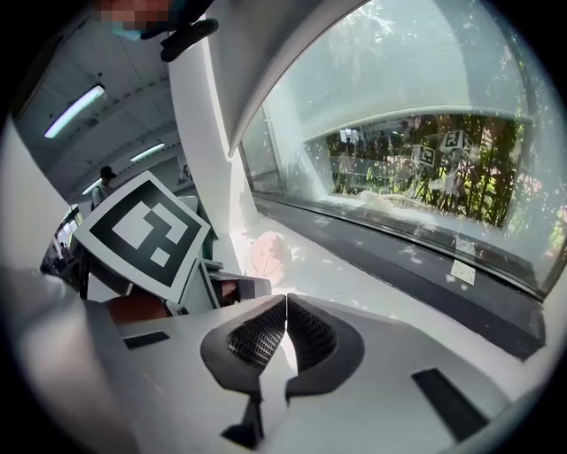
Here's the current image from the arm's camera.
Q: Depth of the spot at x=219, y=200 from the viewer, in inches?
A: 20.2 inches.
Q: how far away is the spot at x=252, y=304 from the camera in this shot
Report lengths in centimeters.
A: It's about 8.4 centimeters away.
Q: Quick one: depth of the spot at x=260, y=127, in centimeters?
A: Maybe 79.3 centimeters.
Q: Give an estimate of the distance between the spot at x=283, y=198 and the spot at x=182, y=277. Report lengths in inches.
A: Estimated: 26.2 inches.
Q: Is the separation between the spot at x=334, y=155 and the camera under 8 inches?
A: no
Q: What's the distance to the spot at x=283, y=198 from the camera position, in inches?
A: Depth: 27.6 inches.
